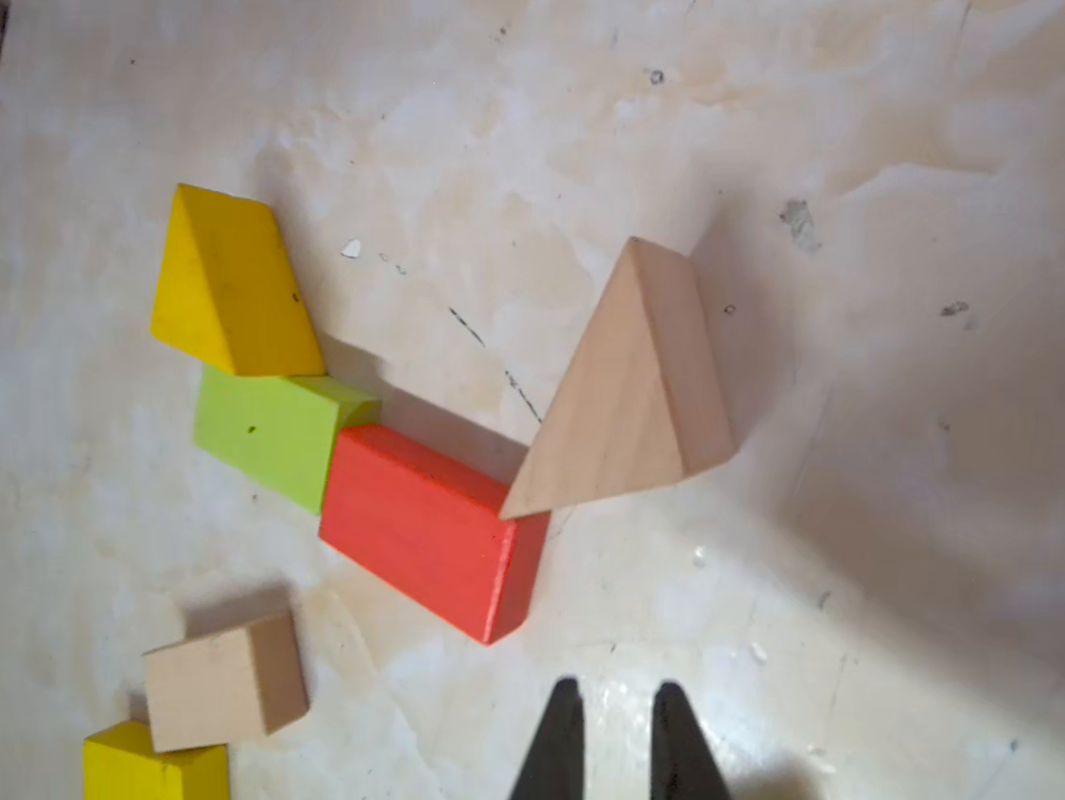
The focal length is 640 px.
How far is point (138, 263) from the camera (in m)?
0.241
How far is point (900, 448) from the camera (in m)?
0.119
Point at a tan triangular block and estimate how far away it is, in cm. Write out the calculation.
Position in the image: (636, 420)
Opposite edges: (565, 373), (732, 451)
Apparent span = √((732 − 565)² + (451 − 373)²) = 184 px
Real span ≈ 3.7 cm
Distance = focal length × real span ÷ apparent span = 640 × 3.7 ÷ 184 = 12.9 cm
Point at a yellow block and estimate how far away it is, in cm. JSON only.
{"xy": [156, 799], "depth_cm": 20.4}
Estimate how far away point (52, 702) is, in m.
0.266
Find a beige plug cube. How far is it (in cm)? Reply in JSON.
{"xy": [226, 684], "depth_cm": 18.9}
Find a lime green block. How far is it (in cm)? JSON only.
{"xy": [270, 420], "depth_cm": 18.0}
